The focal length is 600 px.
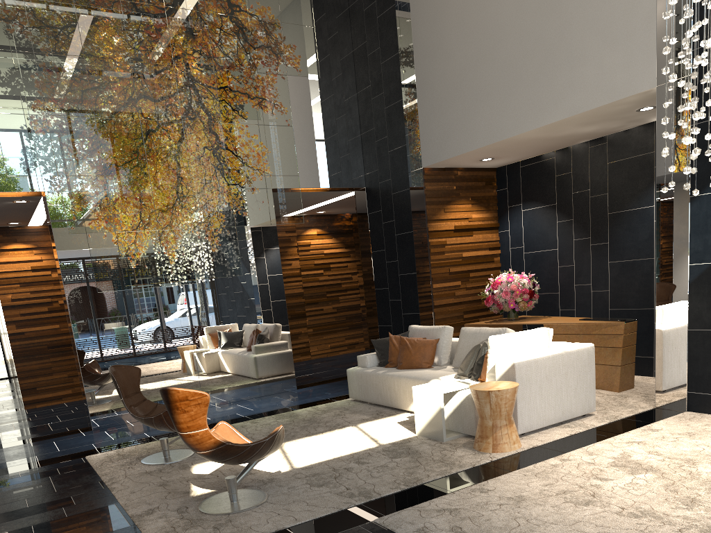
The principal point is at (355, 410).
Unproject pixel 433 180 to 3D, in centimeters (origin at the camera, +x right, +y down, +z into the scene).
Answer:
(103, -303, 787)

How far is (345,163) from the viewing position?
342 inches

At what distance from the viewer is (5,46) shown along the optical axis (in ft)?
18.5

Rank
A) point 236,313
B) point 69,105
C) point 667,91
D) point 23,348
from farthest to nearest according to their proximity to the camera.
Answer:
point 23,348 > point 236,313 > point 69,105 > point 667,91

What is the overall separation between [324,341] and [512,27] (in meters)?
6.92

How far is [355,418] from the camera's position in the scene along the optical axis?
648cm

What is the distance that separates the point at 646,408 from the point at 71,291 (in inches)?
252

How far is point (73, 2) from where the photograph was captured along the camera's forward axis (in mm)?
5897

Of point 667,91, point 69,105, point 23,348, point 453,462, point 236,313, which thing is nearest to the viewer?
point 453,462

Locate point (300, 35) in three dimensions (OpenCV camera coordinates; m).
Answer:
(-0.66, -4.48, 7.15)

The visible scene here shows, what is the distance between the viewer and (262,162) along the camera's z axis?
7.10m

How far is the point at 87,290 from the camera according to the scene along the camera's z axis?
23.4 feet

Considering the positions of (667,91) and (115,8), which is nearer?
(667,91)

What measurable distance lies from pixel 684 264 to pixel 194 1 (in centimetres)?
573

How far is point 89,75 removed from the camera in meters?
6.05

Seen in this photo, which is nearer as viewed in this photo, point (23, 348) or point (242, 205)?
point (242, 205)

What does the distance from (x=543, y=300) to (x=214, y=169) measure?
14.9 feet

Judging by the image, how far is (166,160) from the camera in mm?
6534

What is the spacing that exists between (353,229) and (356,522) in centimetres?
957

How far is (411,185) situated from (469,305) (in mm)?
1811

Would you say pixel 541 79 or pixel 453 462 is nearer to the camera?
pixel 453 462

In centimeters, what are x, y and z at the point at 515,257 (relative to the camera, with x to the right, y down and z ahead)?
(225, -215, 842)

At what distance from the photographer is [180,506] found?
14.1 feet
